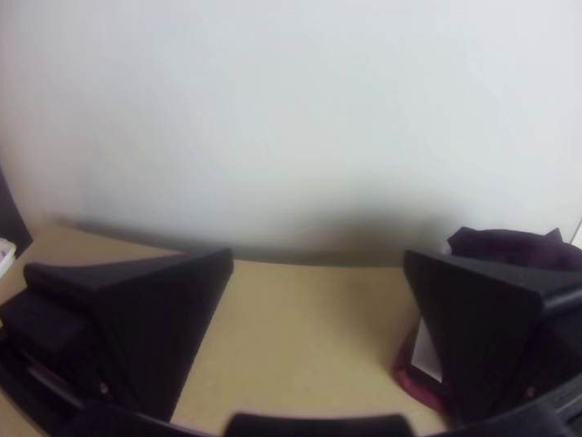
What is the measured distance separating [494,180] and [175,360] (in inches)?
22.59

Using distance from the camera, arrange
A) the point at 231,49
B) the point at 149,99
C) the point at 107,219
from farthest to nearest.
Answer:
the point at 107,219
the point at 149,99
the point at 231,49

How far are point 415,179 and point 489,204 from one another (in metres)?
0.185

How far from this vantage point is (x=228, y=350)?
35.2 centimetres

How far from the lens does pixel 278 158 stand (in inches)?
19.58

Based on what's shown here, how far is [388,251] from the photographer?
0.584 m

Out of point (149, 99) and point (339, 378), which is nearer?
point (339, 378)

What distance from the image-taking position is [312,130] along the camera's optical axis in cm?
45.4

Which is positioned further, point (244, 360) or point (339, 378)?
point (244, 360)

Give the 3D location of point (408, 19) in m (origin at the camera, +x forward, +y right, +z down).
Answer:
(0.310, 0.169, -0.293)

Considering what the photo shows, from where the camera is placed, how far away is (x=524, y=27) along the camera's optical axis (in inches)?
9.87

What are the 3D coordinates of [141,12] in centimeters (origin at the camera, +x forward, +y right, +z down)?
(35.9, -29.6, -36.6)

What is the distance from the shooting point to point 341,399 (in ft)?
0.920

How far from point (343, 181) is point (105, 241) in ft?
1.878

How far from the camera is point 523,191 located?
0.432 meters

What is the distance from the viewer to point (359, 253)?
0.599 meters

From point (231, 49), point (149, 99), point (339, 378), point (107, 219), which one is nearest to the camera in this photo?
point (339, 378)

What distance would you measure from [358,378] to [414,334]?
0.320ft

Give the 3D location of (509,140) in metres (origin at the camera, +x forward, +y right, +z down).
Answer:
(0.380, 0.397, -0.133)

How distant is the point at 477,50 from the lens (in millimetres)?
308

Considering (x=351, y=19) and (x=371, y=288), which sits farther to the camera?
(x=371, y=288)

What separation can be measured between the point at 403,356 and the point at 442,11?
49.3 centimetres

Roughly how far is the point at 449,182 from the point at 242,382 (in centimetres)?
47.8
